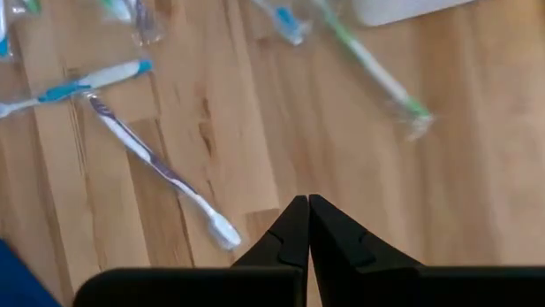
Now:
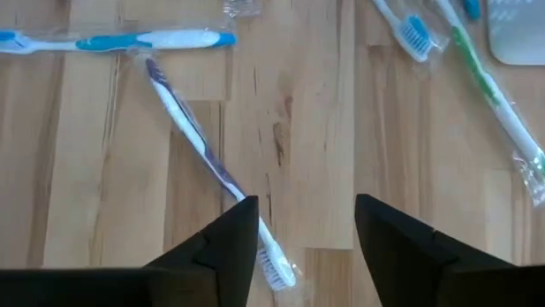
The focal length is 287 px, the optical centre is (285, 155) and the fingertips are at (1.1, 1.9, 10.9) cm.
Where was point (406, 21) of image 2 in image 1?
[277, 13]
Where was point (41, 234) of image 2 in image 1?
[61, 249]
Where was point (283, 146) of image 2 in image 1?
[210, 140]
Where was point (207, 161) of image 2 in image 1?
[153, 166]
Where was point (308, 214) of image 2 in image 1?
[240, 188]
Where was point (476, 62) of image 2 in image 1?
[341, 33]
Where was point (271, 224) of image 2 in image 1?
[215, 202]
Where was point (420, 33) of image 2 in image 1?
[289, 22]
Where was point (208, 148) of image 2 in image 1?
[154, 156]
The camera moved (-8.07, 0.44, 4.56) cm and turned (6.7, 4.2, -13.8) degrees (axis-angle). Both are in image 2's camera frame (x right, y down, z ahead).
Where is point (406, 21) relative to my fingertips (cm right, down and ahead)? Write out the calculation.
Same point in image 1: (277, 13)
Lens distortion: small
With the camera's turn undone = (277, 13) rotated by (-6.7, -4.2, 13.8) degrees = (286, 52)
Shift in x = 286 - 406 = -120 px
Pixels from centre = 286 - 285 = 1 px
Depth = (focal length * move right - pixels from centre * move ahead) / shift = (287 * (-8.07) - 1 * 4.56) / (-120) = (-2316.09 - 4.56) / (-120) = -2320.65 / (-120) = 19.3 cm
Right of the camera = (x - centre x) * depth / focal length = (406 - 285) * 19.3 / 287 = 8.1 cm
Down from the camera = (y - centre y) * depth / focal length = (21 - 155) * 19.3 / 287 = -9.0 cm
Offset = (right, down, depth) - fingertips = (8.1, -9.0, 19.3) - (1.1, 1.9, 10.9) = (7.0, -10.9, 8.4) cm
Between the fingers? no
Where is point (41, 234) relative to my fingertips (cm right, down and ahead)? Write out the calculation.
Same point in image 1: (61, 249)
Lens distortion: small
With the camera's turn undone = (61, 249) rotated by (-6.7, -4.2, 13.8) degrees = (-7, 229)
Shift in x = -7 - 41 = -48 px
Pixels from centre = -7 - 285 = -292 px
Depth = (focal length * move right - pixels from centre * move ahead) / shift = (287 * (-8.07) - (-292) * 4.56) / (-48) = (-2316.09 - (-1331.52)) / (-48) = -984.57 / (-48) = 20.5 cm
Right of the camera ~ -17.6 cm
Down from the camera ~ 5.8 cm
Offset = (right, down, depth) - fingertips = (-17.6, 5.8, 20.5) - (1.1, 1.9, 10.9) = (-18.7, 3.9, 9.6) cm
Between the fingers? no
